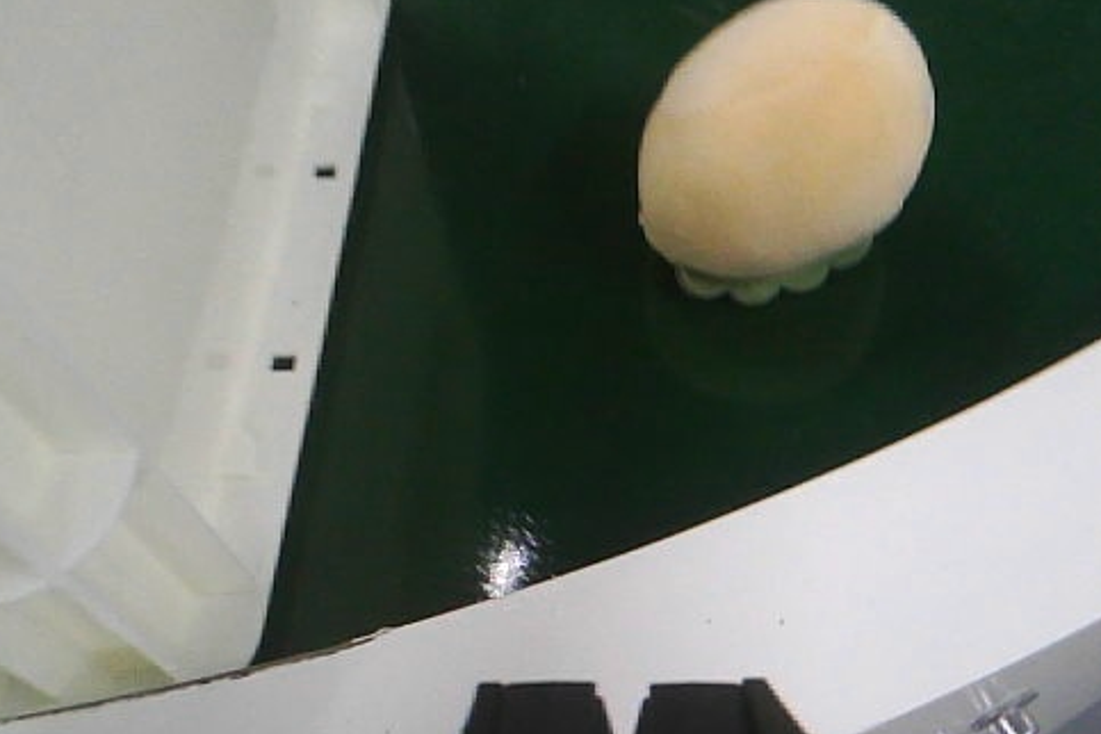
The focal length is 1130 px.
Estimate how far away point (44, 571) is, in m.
0.230
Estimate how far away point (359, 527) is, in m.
0.338
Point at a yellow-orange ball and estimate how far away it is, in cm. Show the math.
Pixel: (785, 126)
Opposite edges: (651, 248), (917, 44)
Size in pixels = √((917 − 651)² + (248 − 44)²) = 335 px
Real size ≈ 9.8 cm
Distance = focal length × real size ÷ size in pixels = 1130 × 9.8 ÷ 335 = 33.1 cm
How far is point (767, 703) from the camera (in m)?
0.106
